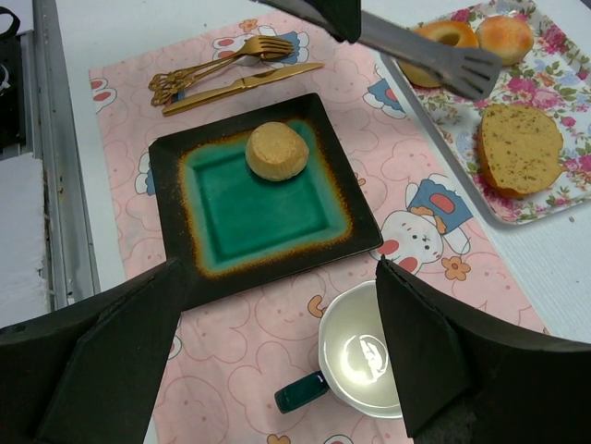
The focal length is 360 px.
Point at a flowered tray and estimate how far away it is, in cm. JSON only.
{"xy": [550, 80], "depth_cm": 43.2}
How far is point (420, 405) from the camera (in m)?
0.100
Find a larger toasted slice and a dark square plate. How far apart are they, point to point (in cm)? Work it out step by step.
Larger toasted slice: pixel (520, 139), depth ≈ 37.6 cm
Dark square plate: pixel (247, 231), depth ≈ 37.4 cm
Difference across the image ≈ 30.2 cm
Depth difference = 37.6 − 37.4 = 0.2 cm
Straight-line distance = √(difference across the image² + depth difference²) = √(30.2² + 0.2²) = 30.2 cm
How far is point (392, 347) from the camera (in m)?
0.126
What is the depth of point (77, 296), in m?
0.371
